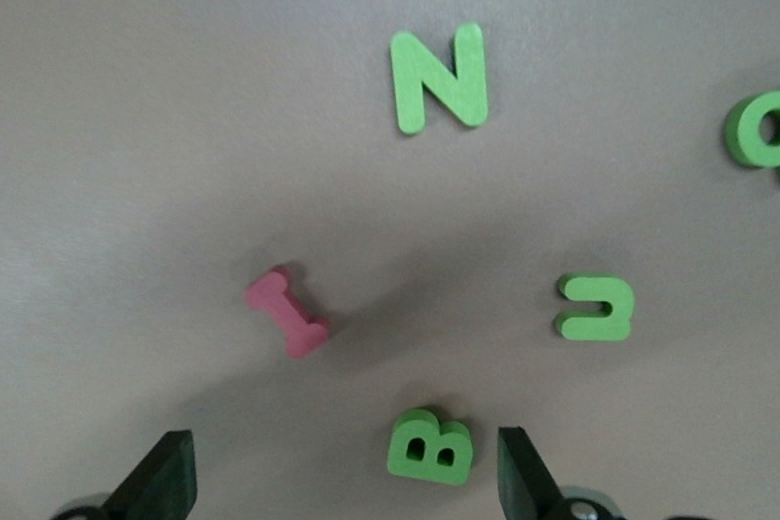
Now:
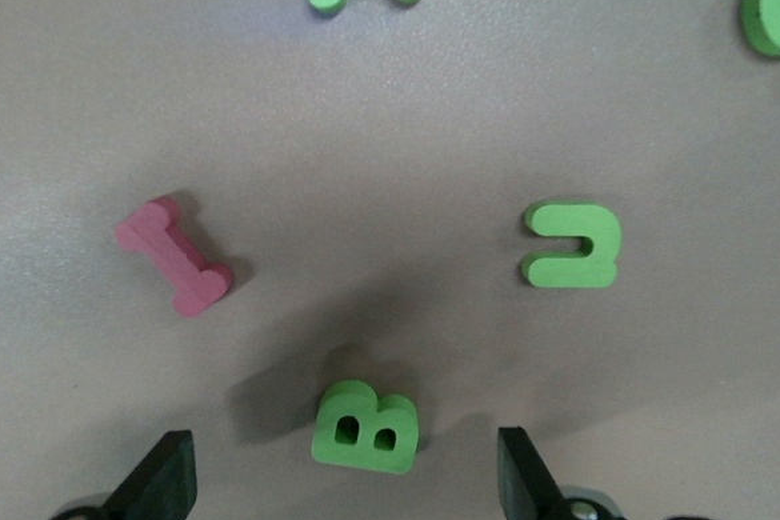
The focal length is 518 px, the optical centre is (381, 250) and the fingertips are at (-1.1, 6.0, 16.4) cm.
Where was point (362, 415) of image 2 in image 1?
[428, 437]
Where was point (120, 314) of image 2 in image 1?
[242, 354]
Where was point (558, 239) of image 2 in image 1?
[584, 302]
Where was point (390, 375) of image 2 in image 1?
[450, 405]
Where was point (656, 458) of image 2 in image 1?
[667, 477]
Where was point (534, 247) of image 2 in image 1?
[565, 307]
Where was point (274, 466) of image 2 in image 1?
[356, 476]
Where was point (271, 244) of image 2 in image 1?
[360, 302]
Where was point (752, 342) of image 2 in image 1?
[743, 384]
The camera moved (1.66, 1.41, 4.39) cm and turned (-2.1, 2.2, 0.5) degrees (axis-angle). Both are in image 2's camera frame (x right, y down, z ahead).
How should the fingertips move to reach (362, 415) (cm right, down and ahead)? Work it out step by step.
In image 1: (428, 437)
Lens distortion: small
Corrected for the turn = (428, 437) rotated by (2.1, -2.2, -0.5) degrees = (409, 415)
Disparity in x = 409 - 362 = 47 px
Pixels from centre = 409 - 381 = 28 px
Depth = (focal length * move right - pixels from centre * move ahead) / disparity = (518 * 1.66 - 28 * 4.39) / 47 = (859.88 - 122.92) / 47 = 736.96 / 47 = 15.7 cm
Right of the camera = (x - centre x) * depth / focal length = (362 - 381) * 15.7 / 518 = -0.6 cm
Down from the camera = (y - centre y) * depth / focal length = (415 - 250) * 15.7 / 518 = 5.0 cm
From the fingertips = (right, down, depth) - fingertips = (-0.6, 5.0, 15.7) - (-1.1, 6.0, 16.4) = (0.5, -1.0, -0.7) cm
Between the fingers? maybe
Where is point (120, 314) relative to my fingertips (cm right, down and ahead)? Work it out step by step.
In image 1: (242, 354)
Lens distortion: small
Corrected for the turn = (242, 354) rotated by (2.1, -2.2, -0.5) degrees = (222, 337)
Disparity in x = 222 - 120 = 102 px
Pixels from centre = 222 - 381 = -159 px
Depth = (focal length * move right - pixels from centre * move ahead) / disparity = (518 * 1.66 - (-159) * 4.39) / 102 = (859.88 - (-698.01)) / 102 = 1557.89 / 102 = 15.3 cm
Right of the camera = (x - centre x) * depth / focal length = (120 - 381) * 15.3 / 518 = -7.7 cm
Down from the camera = (y - centre y) * depth / focal length = (314 - 250) * 15.3 / 518 = 1.9 cm
From the fingertips = (right, down, depth) - fingertips = (-7.7, 1.9, 15.3) - (-1.1, 6.0, 16.4) = (-6.6, -4.1, -1.1) cm
Between the fingers? no
